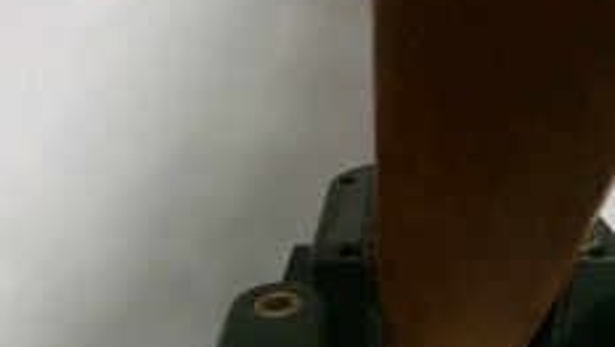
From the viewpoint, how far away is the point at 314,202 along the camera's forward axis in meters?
0.135

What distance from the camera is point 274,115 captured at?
0.152 m

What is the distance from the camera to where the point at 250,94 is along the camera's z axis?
15.6 cm

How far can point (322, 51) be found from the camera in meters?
0.167

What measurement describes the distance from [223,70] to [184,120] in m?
0.020

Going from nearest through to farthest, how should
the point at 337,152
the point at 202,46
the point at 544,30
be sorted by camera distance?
1. the point at 544,30
2. the point at 337,152
3. the point at 202,46

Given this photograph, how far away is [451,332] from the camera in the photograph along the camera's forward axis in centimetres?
7.3

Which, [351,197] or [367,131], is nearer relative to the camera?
[351,197]

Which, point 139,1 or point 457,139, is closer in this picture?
point 457,139

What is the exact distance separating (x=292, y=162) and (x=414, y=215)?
0.083m

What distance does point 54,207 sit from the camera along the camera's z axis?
0.440 ft

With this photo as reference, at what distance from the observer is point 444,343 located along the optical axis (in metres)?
0.075

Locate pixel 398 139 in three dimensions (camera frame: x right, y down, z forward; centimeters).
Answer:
(0.9, -0.3, 5.4)

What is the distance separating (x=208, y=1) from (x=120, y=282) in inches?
3.66

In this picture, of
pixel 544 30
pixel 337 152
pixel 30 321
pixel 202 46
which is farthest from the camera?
pixel 202 46

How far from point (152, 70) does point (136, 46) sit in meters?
0.011

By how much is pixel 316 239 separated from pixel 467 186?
3.1 centimetres

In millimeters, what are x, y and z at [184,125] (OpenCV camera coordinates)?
(-30, -12, 149)

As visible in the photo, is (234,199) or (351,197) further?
(234,199)

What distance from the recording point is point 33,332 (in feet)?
0.383

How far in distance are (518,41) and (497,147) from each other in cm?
1.1

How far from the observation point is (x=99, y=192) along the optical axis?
0.448 feet

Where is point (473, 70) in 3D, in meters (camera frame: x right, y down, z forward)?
(0.014, -0.008, 0.046)
